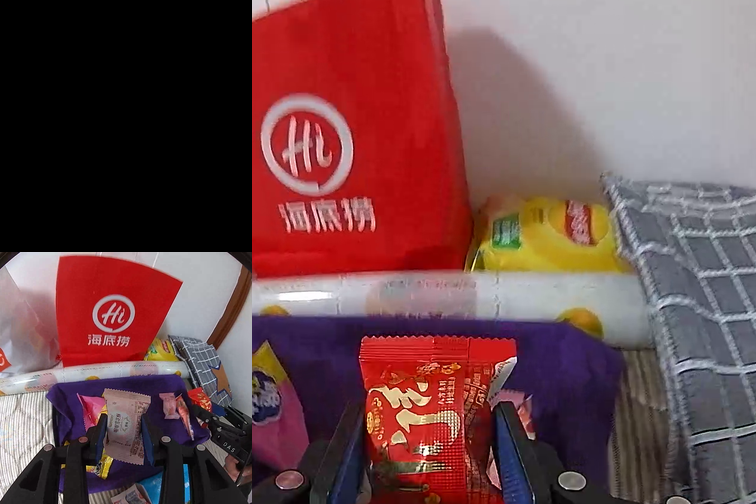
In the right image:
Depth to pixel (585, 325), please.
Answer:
About 260 millimetres from the camera.
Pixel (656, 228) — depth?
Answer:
Close to 260 millimetres.
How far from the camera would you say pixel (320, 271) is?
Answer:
Maybe 318 millimetres.
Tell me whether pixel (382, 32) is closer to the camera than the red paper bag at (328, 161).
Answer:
yes
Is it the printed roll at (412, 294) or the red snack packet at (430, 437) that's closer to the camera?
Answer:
The red snack packet is closest.
